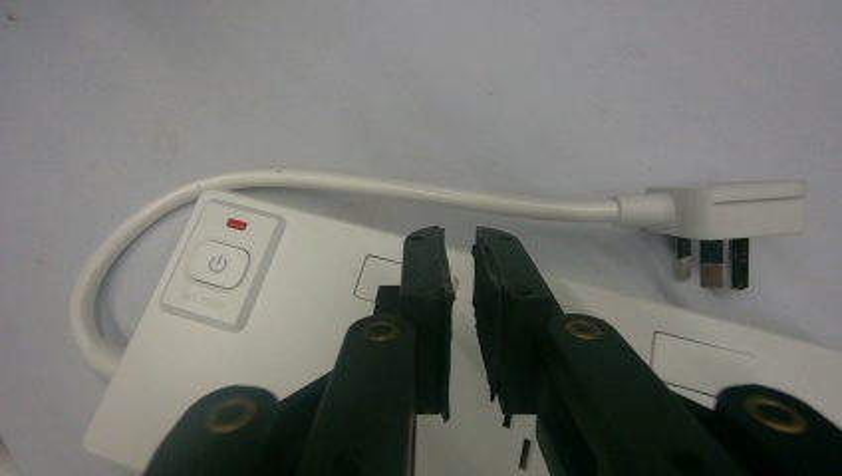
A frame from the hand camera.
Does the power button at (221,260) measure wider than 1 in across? no
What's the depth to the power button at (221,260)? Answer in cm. 13.6 cm
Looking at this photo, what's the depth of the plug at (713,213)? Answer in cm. 12.7 cm
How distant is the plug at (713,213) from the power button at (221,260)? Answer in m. 0.151 m
